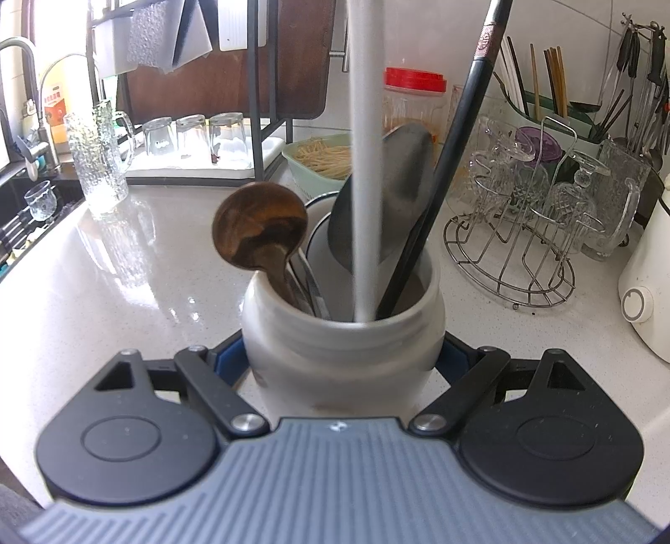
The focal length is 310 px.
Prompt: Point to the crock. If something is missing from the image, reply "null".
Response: (344, 339)

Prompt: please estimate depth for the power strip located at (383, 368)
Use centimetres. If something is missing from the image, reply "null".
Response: null

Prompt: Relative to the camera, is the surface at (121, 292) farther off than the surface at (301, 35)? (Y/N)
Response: N

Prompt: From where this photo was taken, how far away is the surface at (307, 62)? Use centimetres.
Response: Its depth is about 37.5 cm.

